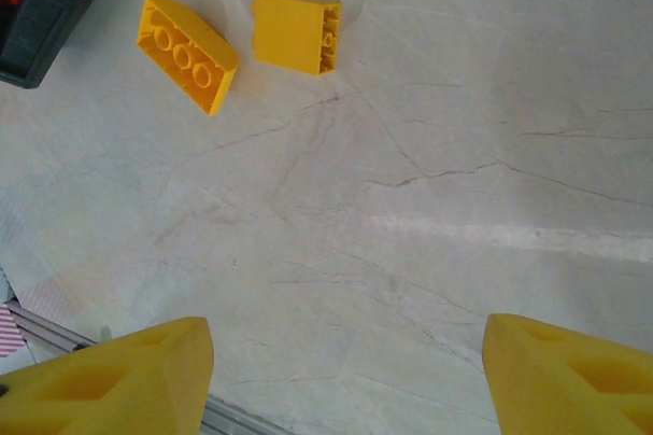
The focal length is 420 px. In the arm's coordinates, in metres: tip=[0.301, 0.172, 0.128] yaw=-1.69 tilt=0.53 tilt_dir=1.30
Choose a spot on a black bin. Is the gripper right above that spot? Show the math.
Black bin: pixel (32, 26)
Going straight down, the gripper lands at: (477, 169)
Error right in the image: about -0.265 m
Error up in the image: about 0.061 m
Image right, in the arm's axes = (cos(yaw), sin(yaw)) = (cos(-1.69), sin(-1.69)) = (-0.119, -0.993)
Image up, in the arm's axes = (-sin(yaw), cos(yaw)) = (0.993, -0.119)
Move = error right * image right + error up * image up = -0.265 * (-0.119, -0.993) + 0.061 * (0.993, -0.119) = (0.092, 0.256) m
New position = tip + move = (0.301, 0.172) + (0.092, 0.256) = (0.393, 0.428) m
Distance to move = sqrt(0.092^2 + 0.256^2) = 0.272 m
Lined up (within 0.02 m)? 0.272 >= 0.02, so no
